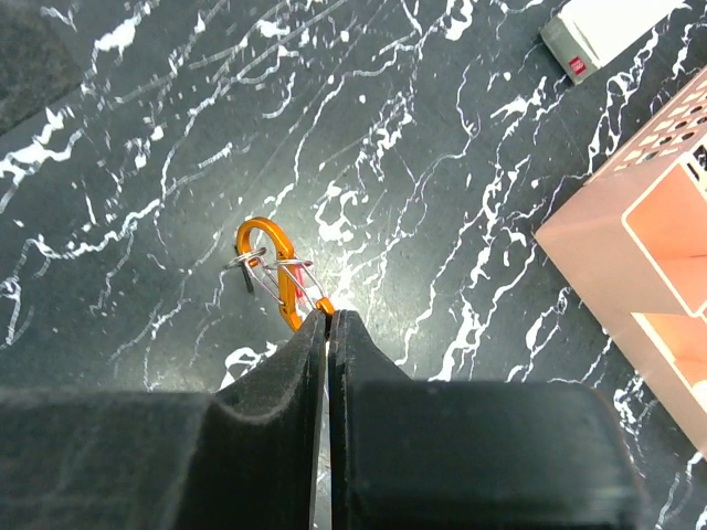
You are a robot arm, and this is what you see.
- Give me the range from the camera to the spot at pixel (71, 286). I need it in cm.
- Around 27.4 cm.
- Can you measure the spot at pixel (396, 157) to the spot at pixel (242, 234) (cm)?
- The distance is about 19.7 cm.
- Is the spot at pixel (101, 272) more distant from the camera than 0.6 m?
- no
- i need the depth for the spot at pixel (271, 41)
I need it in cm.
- Somewhere near 31.0 cm.
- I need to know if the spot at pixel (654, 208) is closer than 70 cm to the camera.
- yes
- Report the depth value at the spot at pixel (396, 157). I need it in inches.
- It's 12.9 in away.
